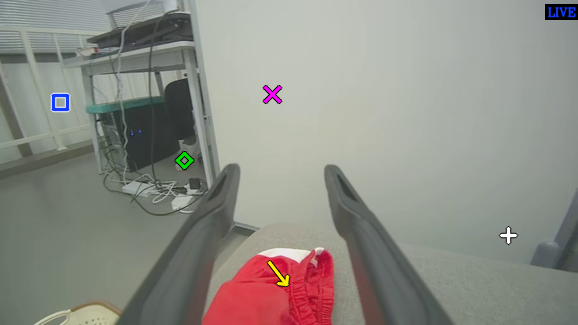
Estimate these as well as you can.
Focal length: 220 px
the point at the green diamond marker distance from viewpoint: 1746 millimeters
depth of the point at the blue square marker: 2125 millimeters
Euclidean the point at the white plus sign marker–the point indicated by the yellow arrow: 621 millimeters
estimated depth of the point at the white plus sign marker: 536 millimeters
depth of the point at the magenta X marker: 669 millimeters
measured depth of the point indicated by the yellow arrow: 265 millimeters
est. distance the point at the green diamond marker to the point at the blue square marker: 1624 millimeters
